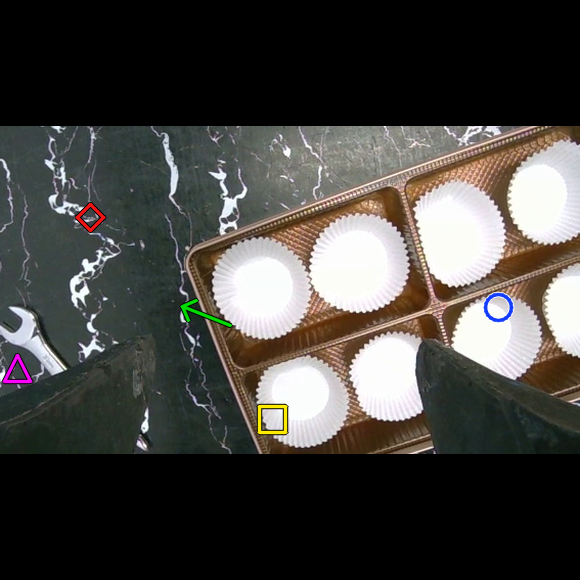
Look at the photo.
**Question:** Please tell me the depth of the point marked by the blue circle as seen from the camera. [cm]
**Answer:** 33.8 centimeters

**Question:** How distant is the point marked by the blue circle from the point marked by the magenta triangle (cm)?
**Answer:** 40.4 centimeters

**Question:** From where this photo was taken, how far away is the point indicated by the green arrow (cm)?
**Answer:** 37.3 centimeters

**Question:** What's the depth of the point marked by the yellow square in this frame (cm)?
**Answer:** 35.1 centimeters

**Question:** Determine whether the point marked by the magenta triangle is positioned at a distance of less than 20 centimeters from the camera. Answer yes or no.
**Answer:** no

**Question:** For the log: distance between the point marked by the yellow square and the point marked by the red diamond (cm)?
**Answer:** 22.1 centimeters

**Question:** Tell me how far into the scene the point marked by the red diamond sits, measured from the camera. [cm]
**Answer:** 36.2 centimeters

